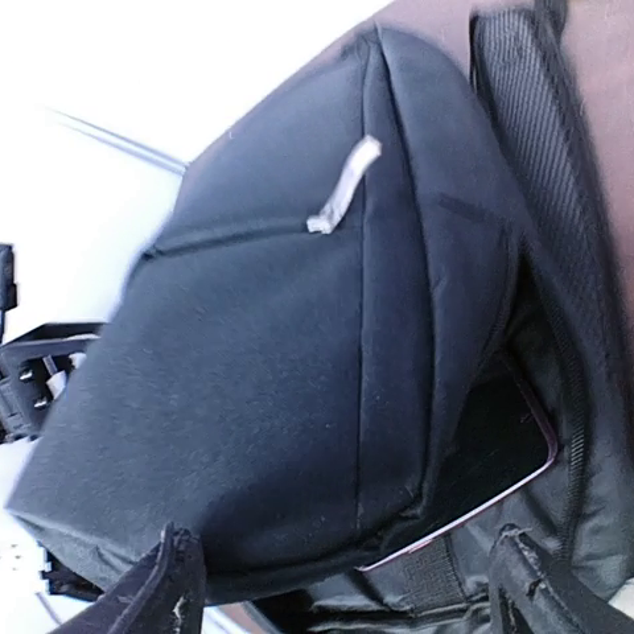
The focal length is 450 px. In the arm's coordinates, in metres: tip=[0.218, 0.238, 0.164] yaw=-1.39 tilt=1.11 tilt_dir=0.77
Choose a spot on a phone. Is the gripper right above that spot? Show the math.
Phone: at (505, 448)
Going straight down, the gripper lands at: (560, 512)
Error right in the image ≈ -0.025 m
Error up in the image ≈ 0.034 m
Image right, in the arm's axes = (cos(yaw), sin(yaw)) = (cos(-1.39), sin(-1.39)) = (0.180, -0.984)
Image up, in the arm's axes = (-sin(yaw), cos(yaw)) = (0.984, 0.180)
Move = error right × image right + error up × image up = -0.025 × (0.180, -0.984) + 0.034 × (0.984, 0.180) = (0.029, 0.031) m
Target = tip + move = (0.218, 0.238) + (0.029, 0.031) = (0.247, 0.269) m
Distance to move = √(0.029² + 0.031²) = 0.042 m
Lined up (within 0.02 m)? 0.042 ≥ 0.02, so no
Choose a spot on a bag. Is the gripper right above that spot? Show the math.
Bag: at (272, 388)
Going straight down, the gripper lands at: (560, 512)
Error right in the image ≈ -0.032 m
Error up in the image ≈ 0.047 m
Image right, in the arm's axes = (cos(yaw), sin(yaw)) = (cos(-1.39), sin(-1.39)) = (0.180, -0.984)
Image up, in the arm's axes = (-sin(yaw), cos(yaw)) = (0.984, 0.180)
Move = error right × image right + error up × image up = -0.032 × (0.180, -0.984) + 0.047 × (0.984, 0.180) = (0.040, 0.040) m
Target = tip + move = (0.218, 0.238) + (0.040, 0.040) = (0.258, 0.278) m
Distance to move = √(0.040² + 0.040²) = 0.057 m
Lined up (within 0.02 m)? 0.057 ≥ 0.02, so no
